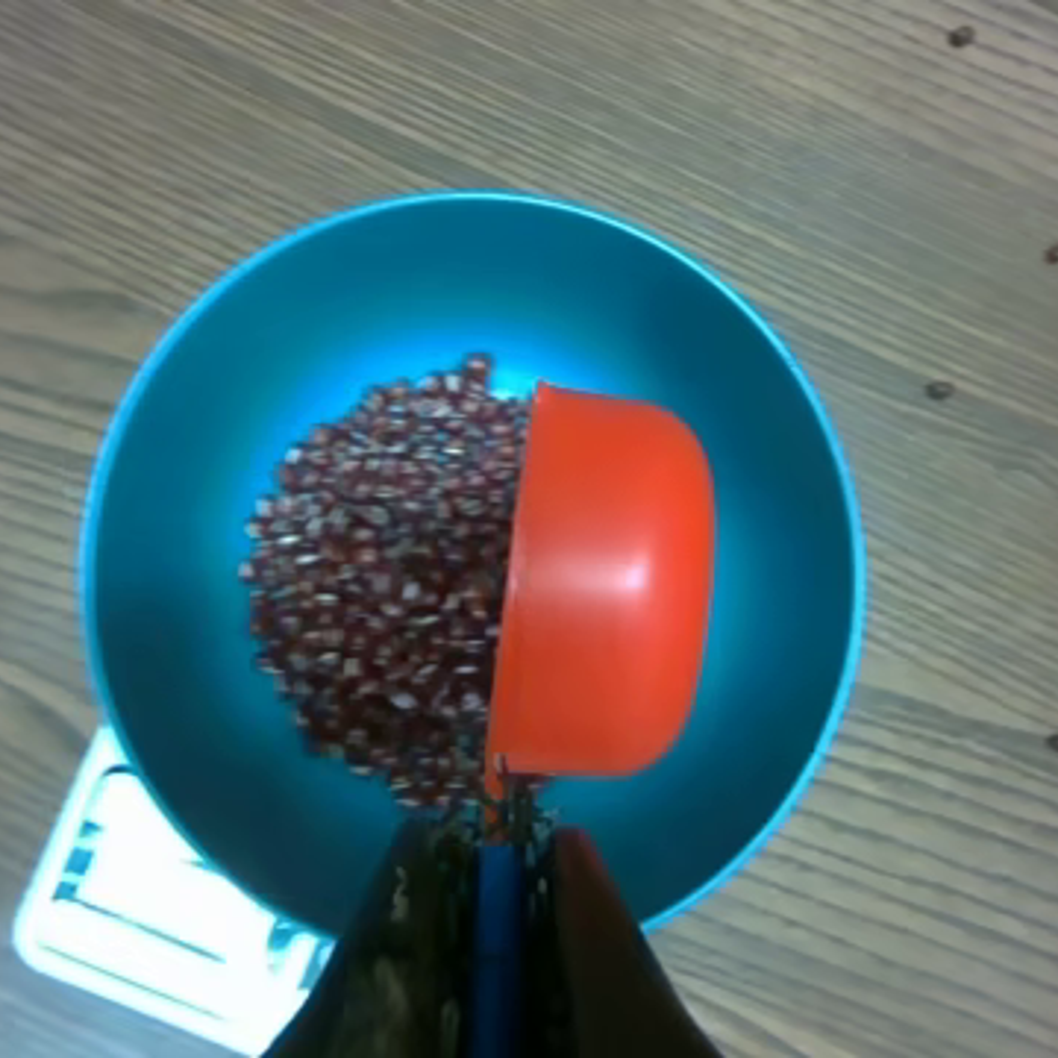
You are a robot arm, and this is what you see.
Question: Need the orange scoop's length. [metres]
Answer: 0.055 metres

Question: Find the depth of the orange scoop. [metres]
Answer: 0.133 metres

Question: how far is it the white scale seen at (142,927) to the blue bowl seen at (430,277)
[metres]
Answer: 0.195 metres

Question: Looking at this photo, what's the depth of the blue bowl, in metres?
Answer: 0.237 metres

